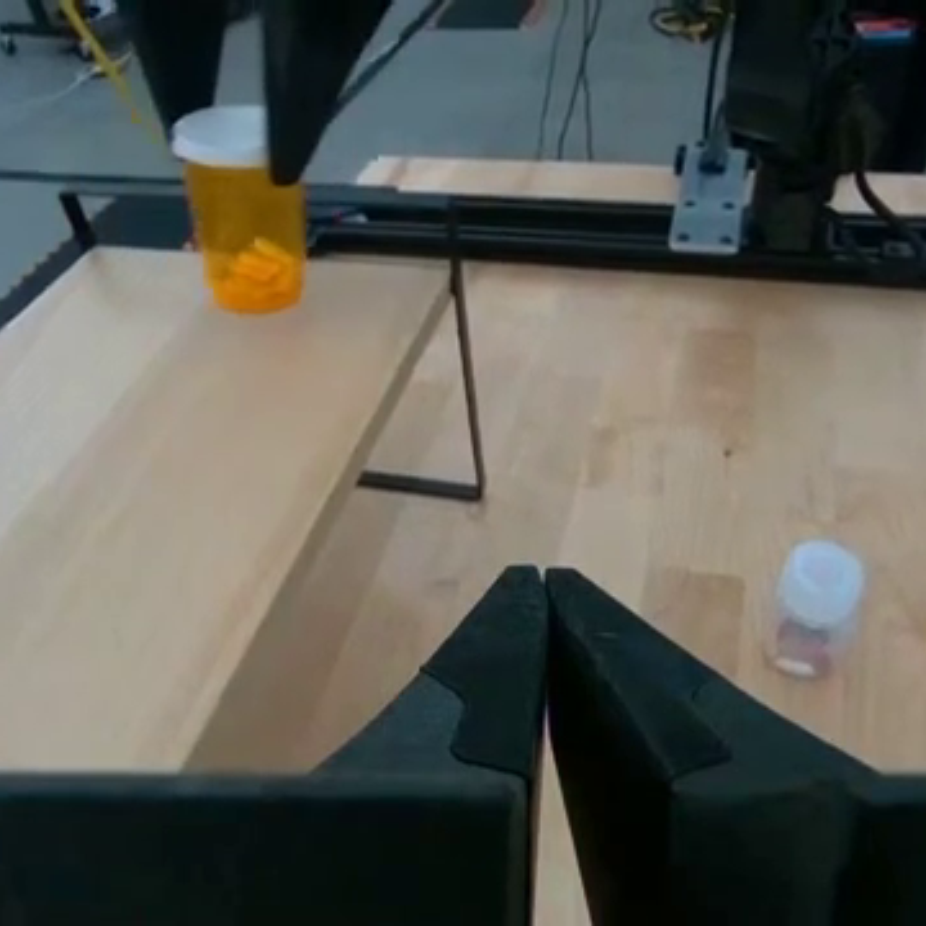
1. What's the approach-axis offset to the white bottle from the fingertips?
approximately 8.5 inches
2. What left-right shift would put the TCP in line with the white bottle?
right: 5.5 inches
